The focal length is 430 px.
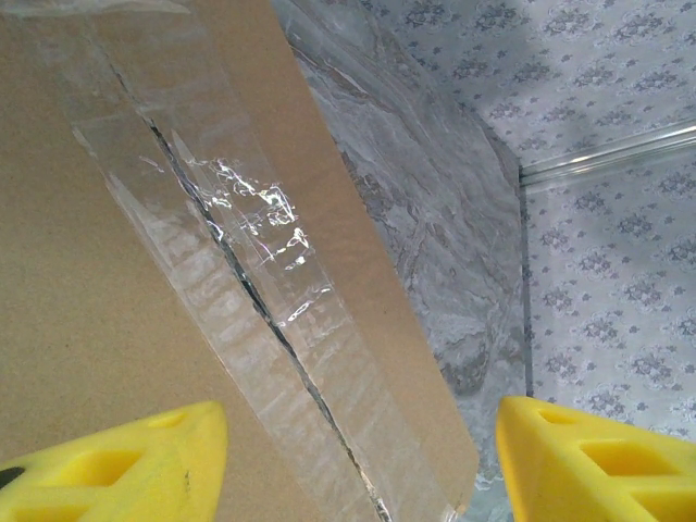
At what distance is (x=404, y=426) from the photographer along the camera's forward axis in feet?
0.56

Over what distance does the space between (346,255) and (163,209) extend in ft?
0.23

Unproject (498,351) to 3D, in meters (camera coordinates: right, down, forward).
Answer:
(0.212, 0.131, 0.621)

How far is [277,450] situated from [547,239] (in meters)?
0.79

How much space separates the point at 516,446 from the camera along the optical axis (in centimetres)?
8.2

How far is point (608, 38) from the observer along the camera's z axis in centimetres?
53.4

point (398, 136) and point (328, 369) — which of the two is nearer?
point (328, 369)

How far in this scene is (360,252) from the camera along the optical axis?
166 millimetres

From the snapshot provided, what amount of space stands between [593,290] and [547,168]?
247 mm

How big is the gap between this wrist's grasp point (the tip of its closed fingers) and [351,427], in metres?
0.06

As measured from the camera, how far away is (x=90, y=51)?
0.333 feet

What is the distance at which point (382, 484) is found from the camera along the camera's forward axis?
0.509 ft

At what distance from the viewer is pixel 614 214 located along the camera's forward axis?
0.73 m

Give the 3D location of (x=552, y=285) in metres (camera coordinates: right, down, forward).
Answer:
(0.363, 0.043, 0.772)

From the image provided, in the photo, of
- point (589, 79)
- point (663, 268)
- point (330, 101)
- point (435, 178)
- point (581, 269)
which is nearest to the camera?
point (330, 101)

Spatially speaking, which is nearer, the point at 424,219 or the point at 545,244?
the point at 424,219

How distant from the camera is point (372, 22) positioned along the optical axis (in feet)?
1.63

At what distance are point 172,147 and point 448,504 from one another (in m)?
0.18

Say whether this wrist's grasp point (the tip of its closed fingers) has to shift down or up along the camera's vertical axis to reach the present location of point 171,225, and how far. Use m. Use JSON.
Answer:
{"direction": "up", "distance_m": 0.044}

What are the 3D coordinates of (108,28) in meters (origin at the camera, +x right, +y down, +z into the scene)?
(-0.061, -0.058, 0.105)

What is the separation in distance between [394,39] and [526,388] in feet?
1.88

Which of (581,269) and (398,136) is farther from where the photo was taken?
(581,269)

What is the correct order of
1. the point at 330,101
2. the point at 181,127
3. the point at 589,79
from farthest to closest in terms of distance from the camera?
the point at 589,79 → the point at 330,101 → the point at 181,127

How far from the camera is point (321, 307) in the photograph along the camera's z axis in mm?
147

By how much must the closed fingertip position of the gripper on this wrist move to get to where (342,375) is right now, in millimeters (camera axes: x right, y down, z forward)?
(-5, 5, 56)

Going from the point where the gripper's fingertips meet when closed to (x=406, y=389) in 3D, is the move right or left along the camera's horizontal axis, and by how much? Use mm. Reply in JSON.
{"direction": "right", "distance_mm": 20}

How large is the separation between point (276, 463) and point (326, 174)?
0.323ft
